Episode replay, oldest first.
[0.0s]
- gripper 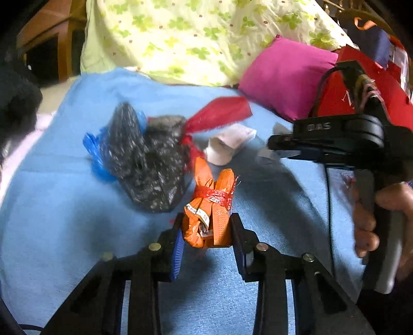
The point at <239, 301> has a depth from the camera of 10.6 cm.
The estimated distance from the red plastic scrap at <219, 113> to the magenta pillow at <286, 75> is 38.9 cm.
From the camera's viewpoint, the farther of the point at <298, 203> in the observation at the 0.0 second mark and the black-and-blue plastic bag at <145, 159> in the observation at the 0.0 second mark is the point at <298, 203> in the observation at the 0.0 second mark.
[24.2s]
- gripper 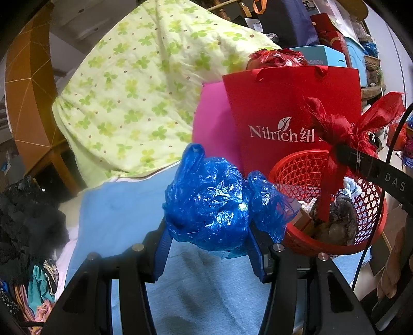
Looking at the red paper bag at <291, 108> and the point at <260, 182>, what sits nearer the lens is the point at <260, 182>.
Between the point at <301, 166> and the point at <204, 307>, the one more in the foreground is the point at <204, 307>.
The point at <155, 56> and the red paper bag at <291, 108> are 99.5 cm apart.
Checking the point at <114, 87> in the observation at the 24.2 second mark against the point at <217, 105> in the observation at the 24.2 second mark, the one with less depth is the point at <217, 105> in the observation at the 24.2 second mark.
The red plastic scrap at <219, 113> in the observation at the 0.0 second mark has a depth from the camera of 18.6 cm.
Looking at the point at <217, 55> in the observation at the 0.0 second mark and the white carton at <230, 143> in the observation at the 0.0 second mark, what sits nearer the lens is the white carton at <230, 143> in the observation at the 0.0 second mark.
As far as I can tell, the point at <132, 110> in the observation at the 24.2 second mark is 89.3 cm from the camera.
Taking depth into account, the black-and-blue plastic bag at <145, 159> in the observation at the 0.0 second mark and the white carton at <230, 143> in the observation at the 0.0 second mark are 12.7 cm apart.
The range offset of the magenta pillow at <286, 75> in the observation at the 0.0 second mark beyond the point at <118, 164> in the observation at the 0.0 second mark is 24.4 cm.
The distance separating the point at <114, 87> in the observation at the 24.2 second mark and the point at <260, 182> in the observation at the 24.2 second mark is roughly 111.8 cm.
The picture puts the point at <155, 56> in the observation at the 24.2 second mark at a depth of 79.6 cm.
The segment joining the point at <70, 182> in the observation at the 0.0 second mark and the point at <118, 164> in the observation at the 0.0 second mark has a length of 11.4 cm.
